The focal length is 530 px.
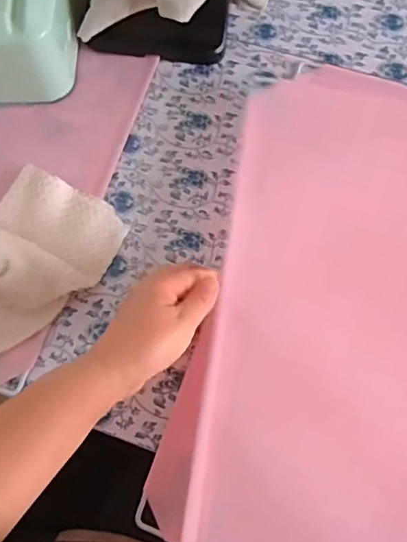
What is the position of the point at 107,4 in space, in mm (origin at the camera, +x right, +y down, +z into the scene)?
(-89, -247, 481)

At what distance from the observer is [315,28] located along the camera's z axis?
1.806ft

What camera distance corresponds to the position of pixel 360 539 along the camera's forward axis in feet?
1.314

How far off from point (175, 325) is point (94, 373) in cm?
6.2

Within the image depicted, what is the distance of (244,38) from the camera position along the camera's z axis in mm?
545

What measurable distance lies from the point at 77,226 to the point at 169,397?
0.166 meters

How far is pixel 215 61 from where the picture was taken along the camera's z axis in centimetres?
53.2

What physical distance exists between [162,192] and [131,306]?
0.527ft

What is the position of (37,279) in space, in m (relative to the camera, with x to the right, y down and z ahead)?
(-0.133, 0.007, 0.418)

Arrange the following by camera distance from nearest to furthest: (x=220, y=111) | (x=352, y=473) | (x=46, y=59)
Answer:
(x=352, y=473) < (x=46, y=59) < (x=220, y=111)

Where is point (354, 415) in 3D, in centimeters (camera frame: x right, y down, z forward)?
(11.7, 11.2, 43.1)

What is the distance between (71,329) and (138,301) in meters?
0.113

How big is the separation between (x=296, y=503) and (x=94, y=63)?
433 millimetres

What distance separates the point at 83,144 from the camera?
0.495m

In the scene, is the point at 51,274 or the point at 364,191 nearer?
the point at 51,274

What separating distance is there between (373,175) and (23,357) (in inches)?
13.52

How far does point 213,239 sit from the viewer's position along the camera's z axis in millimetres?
474

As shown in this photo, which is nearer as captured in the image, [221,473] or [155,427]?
[221,473]

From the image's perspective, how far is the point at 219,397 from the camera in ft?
1.280

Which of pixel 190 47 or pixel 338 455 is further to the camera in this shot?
pixel 190 47

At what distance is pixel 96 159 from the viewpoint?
1.602 feet

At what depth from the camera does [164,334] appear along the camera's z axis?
35.5 centimetres

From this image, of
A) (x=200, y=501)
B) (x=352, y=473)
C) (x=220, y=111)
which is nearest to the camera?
(x=200, y=501)
